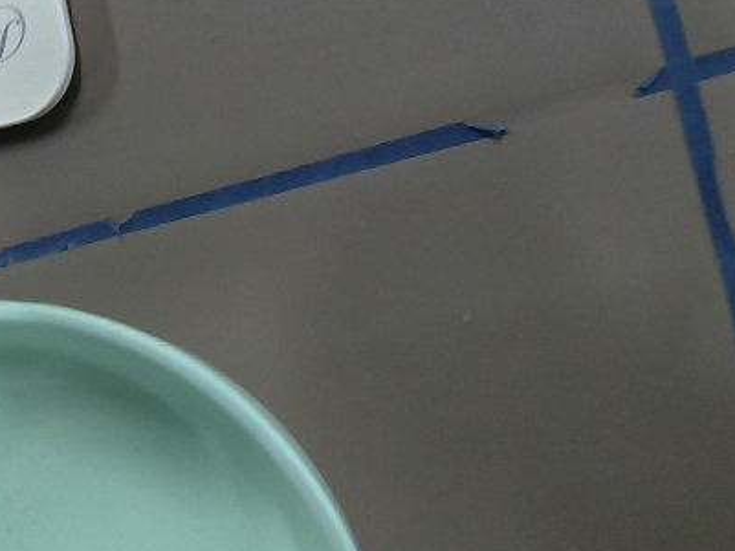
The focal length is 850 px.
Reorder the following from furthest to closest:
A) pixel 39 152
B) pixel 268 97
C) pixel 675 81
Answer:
pixel 39 152, pixel 268 97, pixel 675 81

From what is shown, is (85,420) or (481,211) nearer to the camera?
(85,420)

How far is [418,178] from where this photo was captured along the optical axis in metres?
0.381

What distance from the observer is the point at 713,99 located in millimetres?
351

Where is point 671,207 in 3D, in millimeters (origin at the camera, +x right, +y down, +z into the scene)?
(125, -28, 359)

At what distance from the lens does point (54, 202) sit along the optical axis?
0.424m

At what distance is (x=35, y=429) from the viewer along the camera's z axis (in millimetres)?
189

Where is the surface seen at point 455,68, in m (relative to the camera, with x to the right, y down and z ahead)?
(0.039, -0.091, 0.372)

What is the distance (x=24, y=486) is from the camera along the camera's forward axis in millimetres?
191

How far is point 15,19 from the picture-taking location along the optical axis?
0.417 meters

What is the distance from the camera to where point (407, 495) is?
15.66 inches

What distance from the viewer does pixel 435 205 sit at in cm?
38.1

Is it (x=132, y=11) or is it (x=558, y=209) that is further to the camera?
(x=132, y=11)

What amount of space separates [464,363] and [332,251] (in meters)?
0.078

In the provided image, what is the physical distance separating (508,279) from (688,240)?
0.243 ft

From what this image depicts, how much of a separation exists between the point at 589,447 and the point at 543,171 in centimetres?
12.0

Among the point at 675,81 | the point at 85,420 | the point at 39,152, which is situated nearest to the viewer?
the point at 85,420

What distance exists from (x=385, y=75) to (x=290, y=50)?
0.047 metres

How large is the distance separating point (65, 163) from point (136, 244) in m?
0.057

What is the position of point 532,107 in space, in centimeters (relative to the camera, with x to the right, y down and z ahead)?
(7.1, -7.3, 36.7)

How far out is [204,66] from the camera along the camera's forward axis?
0.398 m

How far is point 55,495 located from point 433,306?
0.729ft

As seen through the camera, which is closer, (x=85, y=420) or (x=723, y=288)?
(x=85, y=420)
